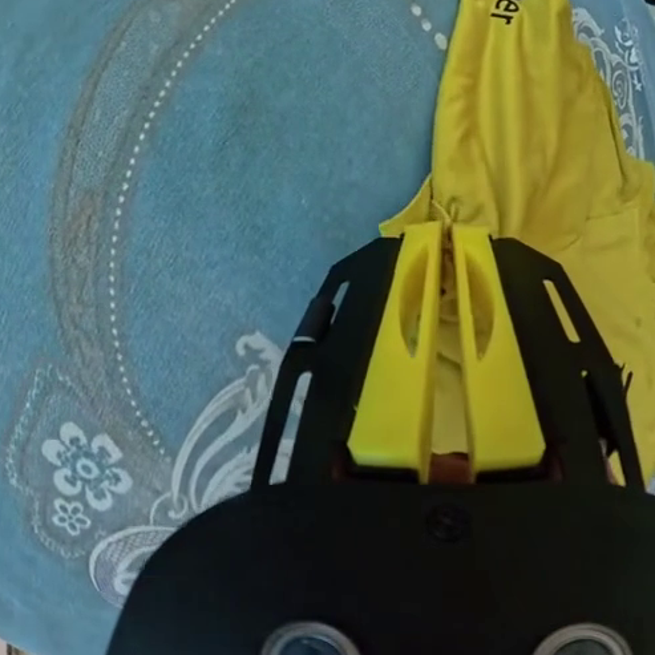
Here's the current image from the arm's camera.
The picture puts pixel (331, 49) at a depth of sixteen centimetres.
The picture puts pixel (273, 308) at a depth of eighteen centimetres.
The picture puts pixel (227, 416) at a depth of eighteen centimetres.
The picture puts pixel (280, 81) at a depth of sixteen centimetres.
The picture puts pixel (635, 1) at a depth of twenty-eight centimetres.
